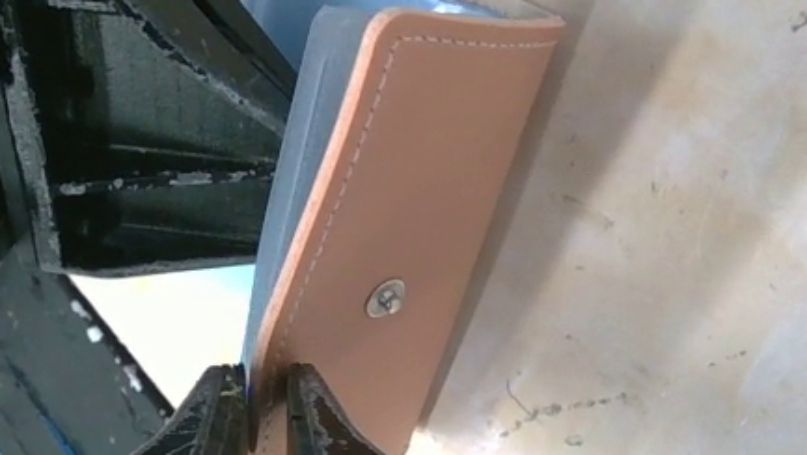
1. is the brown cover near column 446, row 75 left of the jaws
no
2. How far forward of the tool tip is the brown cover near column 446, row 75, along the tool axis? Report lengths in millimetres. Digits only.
29
